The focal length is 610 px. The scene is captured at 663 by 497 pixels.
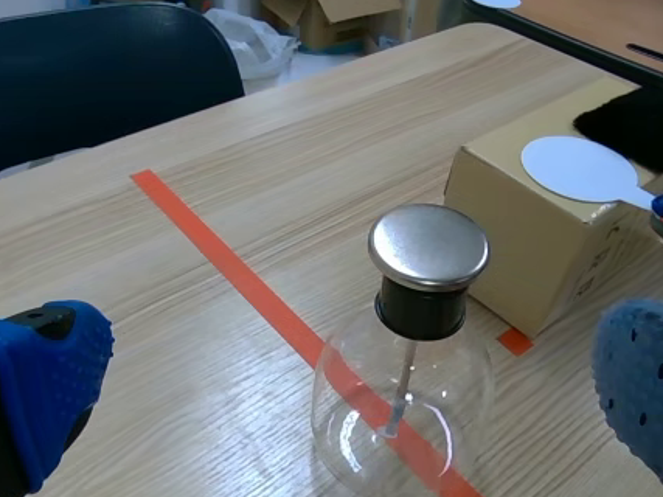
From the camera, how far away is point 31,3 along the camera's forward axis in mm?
1663

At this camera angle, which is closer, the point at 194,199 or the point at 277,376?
the point at 277,376

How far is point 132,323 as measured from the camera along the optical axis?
400 millimetres

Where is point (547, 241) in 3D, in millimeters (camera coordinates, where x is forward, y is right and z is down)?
(374, 129, -4)

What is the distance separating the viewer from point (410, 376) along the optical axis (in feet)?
0.90

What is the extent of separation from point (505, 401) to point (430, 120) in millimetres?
330

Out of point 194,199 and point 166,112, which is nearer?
point 194,199

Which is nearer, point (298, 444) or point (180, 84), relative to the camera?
point (298, 444)

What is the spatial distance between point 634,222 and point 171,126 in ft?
1.32

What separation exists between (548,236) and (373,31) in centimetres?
214.7

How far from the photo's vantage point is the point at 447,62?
716mm

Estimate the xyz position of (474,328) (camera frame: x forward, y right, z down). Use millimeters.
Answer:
(420, 98, 55)

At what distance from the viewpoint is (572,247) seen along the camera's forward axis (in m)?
0.36

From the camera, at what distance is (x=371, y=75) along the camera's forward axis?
0.68 m

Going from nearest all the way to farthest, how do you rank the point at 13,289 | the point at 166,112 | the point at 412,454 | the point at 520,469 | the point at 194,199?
the point at 412,454 → the point at 520,469 → the point at 13,289 → the point at 194,199 → the point at 166,112

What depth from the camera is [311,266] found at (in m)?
0.45

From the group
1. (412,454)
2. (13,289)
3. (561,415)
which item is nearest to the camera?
(412,454)

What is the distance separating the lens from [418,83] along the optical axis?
677 millimetres

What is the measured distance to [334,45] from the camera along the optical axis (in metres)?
2.31

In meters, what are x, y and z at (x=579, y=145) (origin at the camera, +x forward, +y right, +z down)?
(0.393, 0.155, -0.064)

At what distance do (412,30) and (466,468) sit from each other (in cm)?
191.3

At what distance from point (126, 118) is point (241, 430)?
0.39 meters

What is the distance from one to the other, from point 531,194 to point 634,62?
18.36 inches
